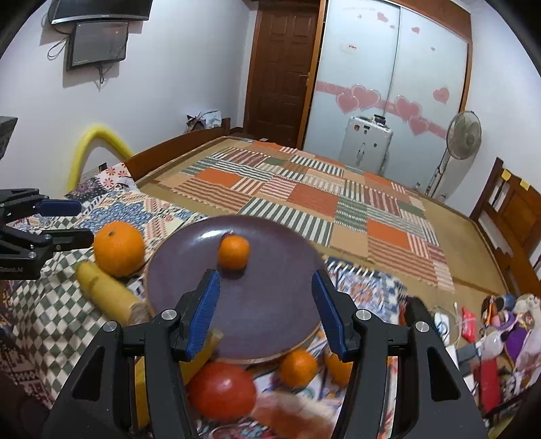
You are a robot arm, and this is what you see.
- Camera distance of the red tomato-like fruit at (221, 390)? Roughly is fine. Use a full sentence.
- The camera sees the red tomato-like fruit at (221, 390) at a depth of 10 cm.
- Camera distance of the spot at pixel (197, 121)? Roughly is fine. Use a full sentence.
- The camera sees the spot at pixel (197, 121) at a depth of 167 cm.
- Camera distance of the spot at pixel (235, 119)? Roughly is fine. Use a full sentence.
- The camera sees the spot at pixel (235, 119) at a depth of 261 cm.
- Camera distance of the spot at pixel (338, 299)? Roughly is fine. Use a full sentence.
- The camera sees the spot at pixel (338, 299) at a depth of 9 cm.
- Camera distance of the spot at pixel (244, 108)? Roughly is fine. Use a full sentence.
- The camera sees the spot at pixel (244, 108) at a depth of 253 cm.
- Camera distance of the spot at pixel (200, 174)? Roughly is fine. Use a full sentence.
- The camera sees the spot at pixel (200, 174) at a depth of 83 cm.
